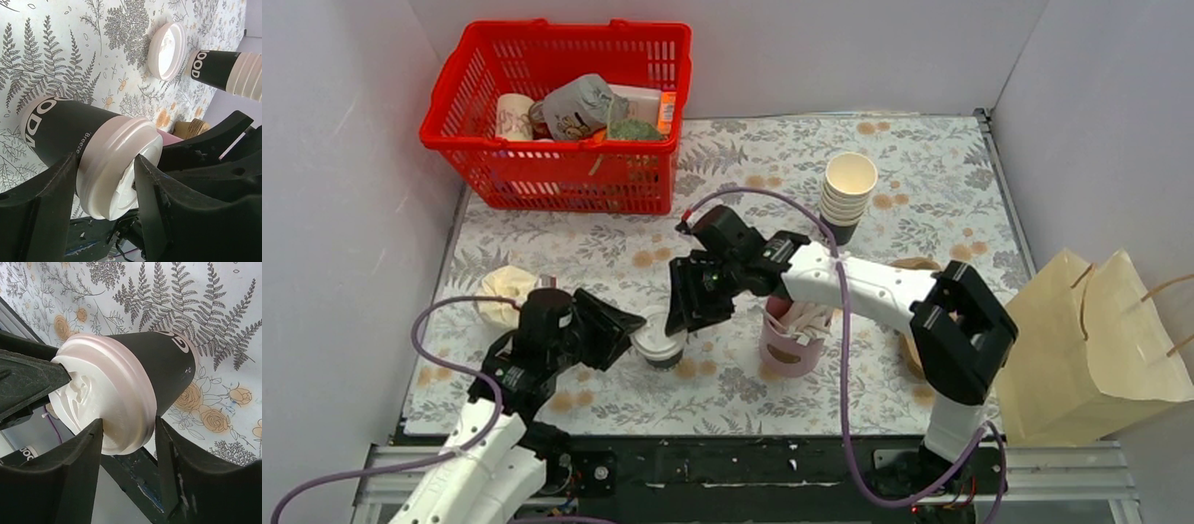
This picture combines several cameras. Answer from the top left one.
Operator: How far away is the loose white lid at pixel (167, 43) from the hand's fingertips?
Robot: 27 centimetres
